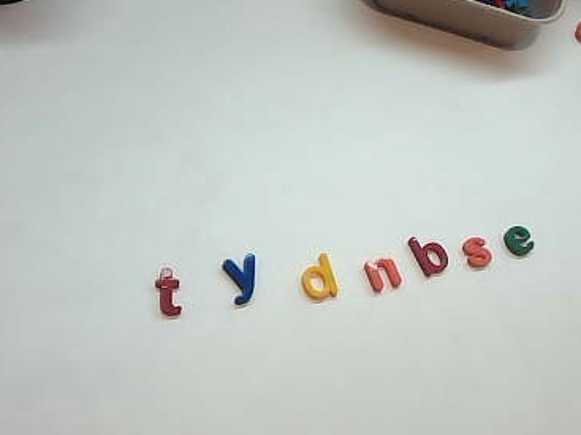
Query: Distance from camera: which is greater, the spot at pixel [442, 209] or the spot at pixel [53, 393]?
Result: The spot at pixel [442, 209]
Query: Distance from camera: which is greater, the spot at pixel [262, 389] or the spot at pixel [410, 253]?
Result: The spot at pixel [410, 253]
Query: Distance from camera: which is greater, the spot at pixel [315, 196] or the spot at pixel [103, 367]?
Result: The spot at pixel [315, 196]
